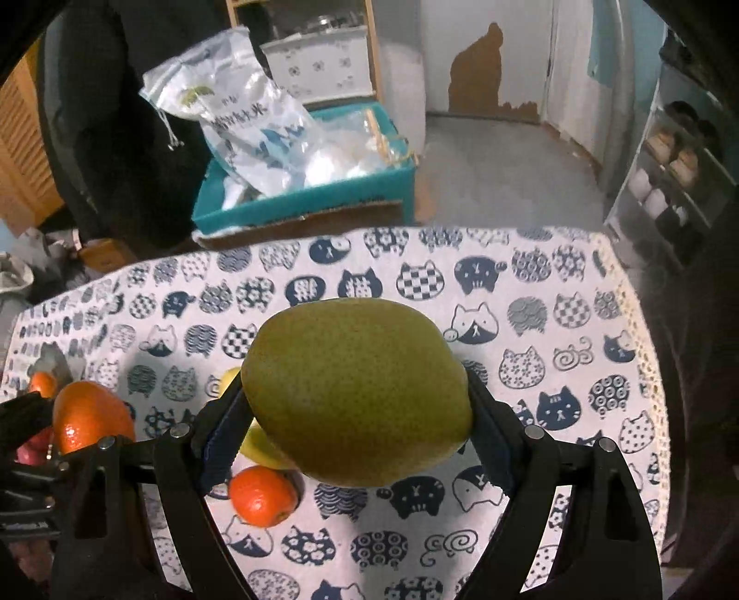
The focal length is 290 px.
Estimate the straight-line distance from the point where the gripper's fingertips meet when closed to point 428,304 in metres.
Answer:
0.131

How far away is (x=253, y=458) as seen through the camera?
16.3 cm

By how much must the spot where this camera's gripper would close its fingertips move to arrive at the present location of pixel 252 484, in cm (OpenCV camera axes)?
(-7.1, 8.7, 2.2)

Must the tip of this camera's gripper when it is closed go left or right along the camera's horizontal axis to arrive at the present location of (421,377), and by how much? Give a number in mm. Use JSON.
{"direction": "right", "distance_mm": 17}

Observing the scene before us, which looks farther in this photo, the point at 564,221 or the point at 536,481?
the point at 564,221

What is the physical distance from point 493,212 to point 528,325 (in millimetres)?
727

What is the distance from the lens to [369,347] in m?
0.078

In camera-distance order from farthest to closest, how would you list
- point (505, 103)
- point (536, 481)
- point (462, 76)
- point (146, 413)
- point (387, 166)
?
1. point (505, 103)
2. point (462, 76)
3. point (387, 166)
4. point (146, 413)
5. point (536, 481)

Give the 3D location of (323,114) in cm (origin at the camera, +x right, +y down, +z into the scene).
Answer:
(-7.0, -38.4, 50.3)

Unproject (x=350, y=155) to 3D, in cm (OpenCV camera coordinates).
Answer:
(-1.1, -22.1, 40.1)

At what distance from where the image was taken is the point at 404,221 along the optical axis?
1.488 ft

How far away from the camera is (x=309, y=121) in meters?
0.474

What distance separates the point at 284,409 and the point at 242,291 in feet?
0.714

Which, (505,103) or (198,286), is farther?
(505,103)

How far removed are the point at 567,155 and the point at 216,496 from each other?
1.663m

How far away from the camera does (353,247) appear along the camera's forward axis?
0.263 meters

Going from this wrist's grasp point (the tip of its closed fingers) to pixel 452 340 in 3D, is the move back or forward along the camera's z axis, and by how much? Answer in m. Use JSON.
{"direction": "forward", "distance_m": 0.099}

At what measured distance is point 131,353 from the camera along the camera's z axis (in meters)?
0.237

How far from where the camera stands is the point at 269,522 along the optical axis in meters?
0.140

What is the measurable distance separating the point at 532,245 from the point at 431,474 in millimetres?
219

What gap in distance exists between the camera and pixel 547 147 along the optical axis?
103.8 cm

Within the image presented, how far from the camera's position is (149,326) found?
0.846ft

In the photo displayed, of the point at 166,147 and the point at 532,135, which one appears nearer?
the point at 166,147

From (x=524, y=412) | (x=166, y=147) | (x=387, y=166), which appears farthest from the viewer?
(x=166, y=147)

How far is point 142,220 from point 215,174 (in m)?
0.219

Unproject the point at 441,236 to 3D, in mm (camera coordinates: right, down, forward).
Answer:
(79, -59, 255)

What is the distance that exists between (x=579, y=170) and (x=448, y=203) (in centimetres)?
79.2
